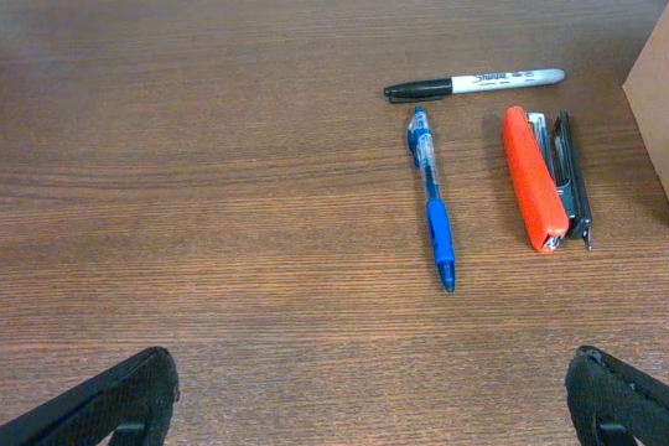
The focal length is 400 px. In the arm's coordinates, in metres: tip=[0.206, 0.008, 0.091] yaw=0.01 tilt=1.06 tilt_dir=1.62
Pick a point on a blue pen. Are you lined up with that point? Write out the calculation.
Blue pen: at (420, 140)
Spot straight below the gripper: (388, 430)
Offset right in the image ≈ 0.024 m
Offset up in the image ≈ 0.174 m
Image right, in the arm's axes = (cos(yaw), sin(yaw)) = (cos(0.01), sin(0.01)) = (1.000, 0.010)
Image up, in the arm's axes = (-sin(yaw), cos(yaw)) = (-0.010, 1.000)
Move = offset right × image right + offset up × image up = 0.024 × (1.000, 0.010) + 0.174 × (-0.010, 1.000) = (0.022, 0.174) m
Target = tip + move = (0.206, 0.008) + (0.022, 0.174) = (0.228, 0.182) m
Distance to move = √(0.022² + 0.174²) = 0.175 m
Lined up (within 0.02 m)? 0.175 ≥ 0.02, so no
